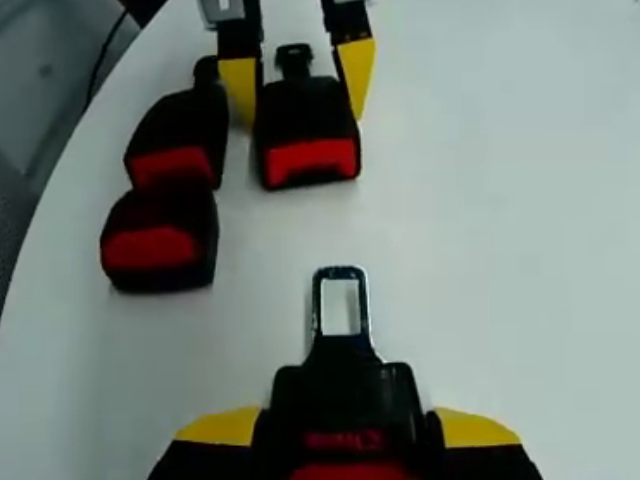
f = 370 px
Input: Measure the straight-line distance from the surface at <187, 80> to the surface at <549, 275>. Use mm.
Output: about 290 millimetres
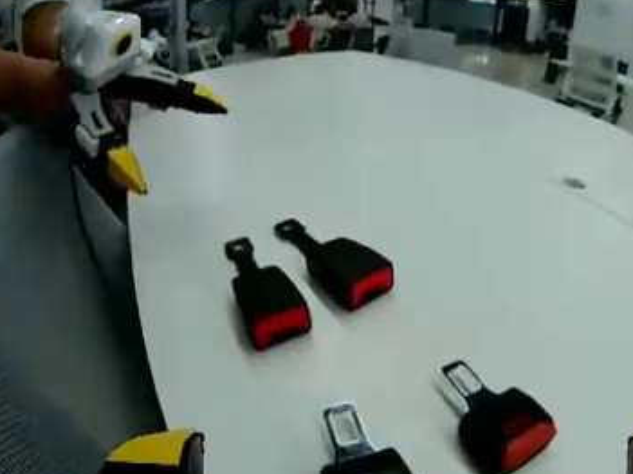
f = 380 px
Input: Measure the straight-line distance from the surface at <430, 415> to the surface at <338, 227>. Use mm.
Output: about 248 millimetres
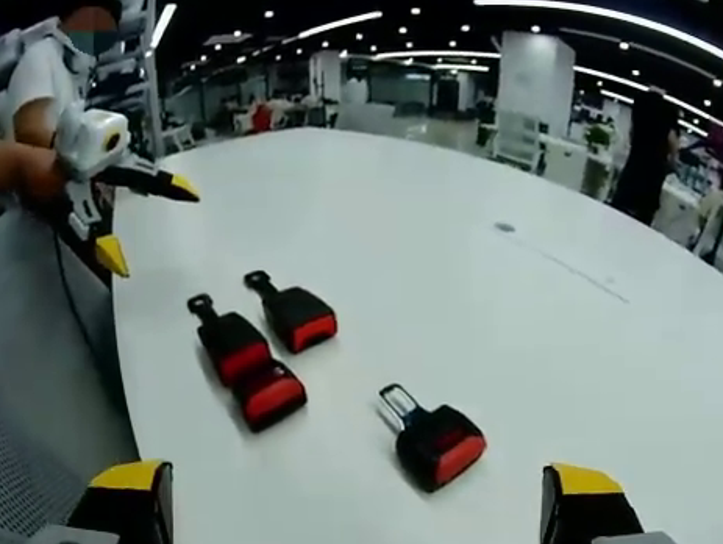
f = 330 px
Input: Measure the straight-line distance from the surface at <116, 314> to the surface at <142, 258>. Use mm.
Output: about 159 millimetres
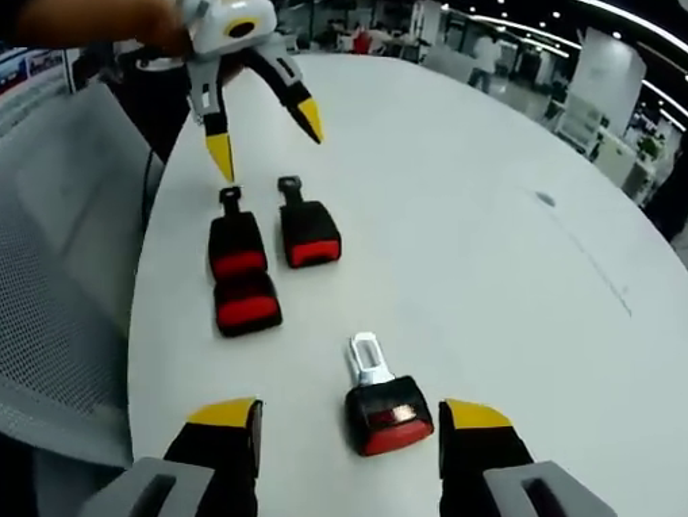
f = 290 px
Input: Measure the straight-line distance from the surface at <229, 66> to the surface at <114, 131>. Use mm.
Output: about 209 millimetres
